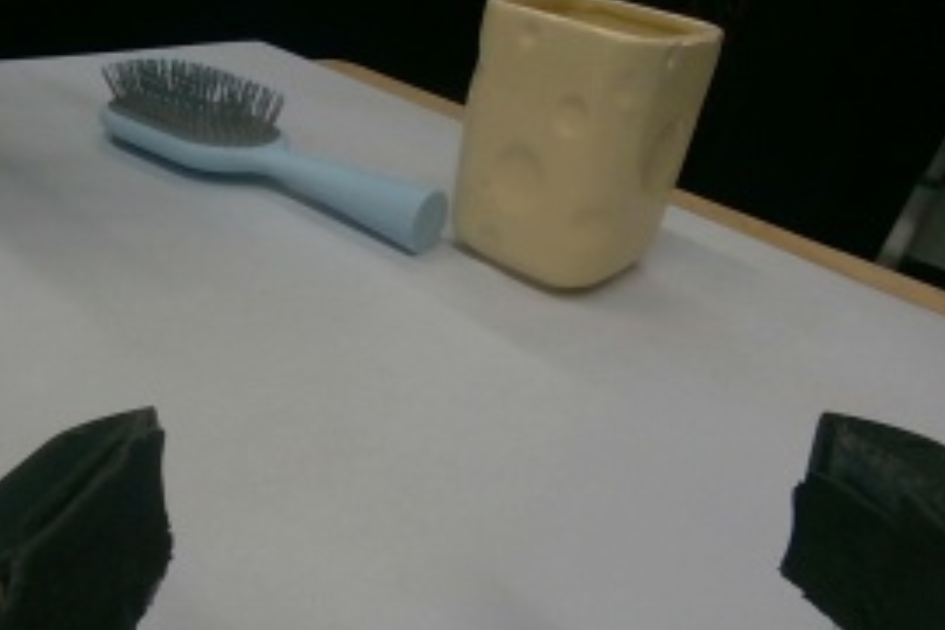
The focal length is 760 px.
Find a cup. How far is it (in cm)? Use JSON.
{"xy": [596, 68], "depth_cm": 28.8}
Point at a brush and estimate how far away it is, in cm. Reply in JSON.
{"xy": [187, 113], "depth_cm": 40.9}
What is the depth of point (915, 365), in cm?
33.8
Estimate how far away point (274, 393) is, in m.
0.262
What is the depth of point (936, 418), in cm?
30.4
